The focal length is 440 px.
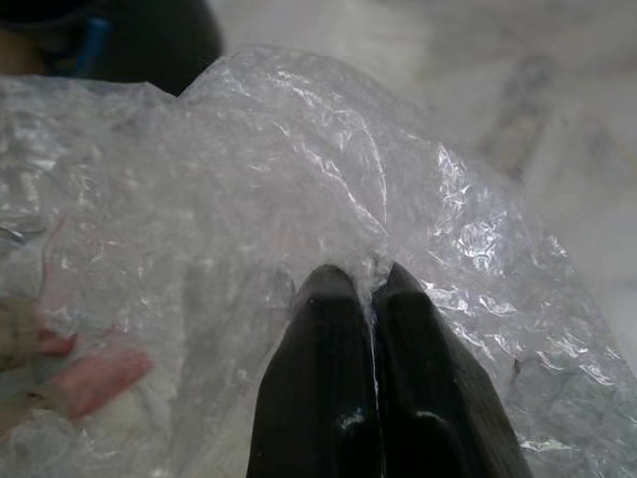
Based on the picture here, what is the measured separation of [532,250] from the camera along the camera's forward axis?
11.5 centimetres

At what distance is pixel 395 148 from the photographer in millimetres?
122

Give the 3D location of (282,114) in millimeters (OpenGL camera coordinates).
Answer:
(-10, 35, -125)

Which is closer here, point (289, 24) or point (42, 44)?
point (42, 44)

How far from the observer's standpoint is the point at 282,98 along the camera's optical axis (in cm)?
12.8

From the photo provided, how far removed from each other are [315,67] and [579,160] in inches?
28.76

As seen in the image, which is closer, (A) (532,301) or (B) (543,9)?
(A) (532,301)

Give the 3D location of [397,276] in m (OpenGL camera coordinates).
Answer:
(0.015, -0.007, -0.085)

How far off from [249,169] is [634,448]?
111 millimetres

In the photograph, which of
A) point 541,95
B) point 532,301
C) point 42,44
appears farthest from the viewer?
point 541,95

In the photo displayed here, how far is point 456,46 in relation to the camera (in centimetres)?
84.0

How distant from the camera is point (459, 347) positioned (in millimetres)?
69

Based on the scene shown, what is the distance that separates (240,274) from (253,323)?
0.53 inches

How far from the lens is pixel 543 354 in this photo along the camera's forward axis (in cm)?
10.1

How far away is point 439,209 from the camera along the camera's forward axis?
11.6cm

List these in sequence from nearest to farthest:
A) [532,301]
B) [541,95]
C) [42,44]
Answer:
[532,301]
[42,44]
[541,95]

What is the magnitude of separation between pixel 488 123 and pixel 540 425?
0.775 meters

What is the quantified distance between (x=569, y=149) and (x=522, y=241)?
2.410 ft

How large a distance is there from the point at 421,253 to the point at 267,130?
0.055 metres

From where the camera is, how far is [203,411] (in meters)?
0.112

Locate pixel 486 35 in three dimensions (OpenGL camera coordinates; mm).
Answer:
(321, 389, -834)

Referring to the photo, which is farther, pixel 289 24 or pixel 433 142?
pixel 289 24

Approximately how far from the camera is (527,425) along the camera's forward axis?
96mm
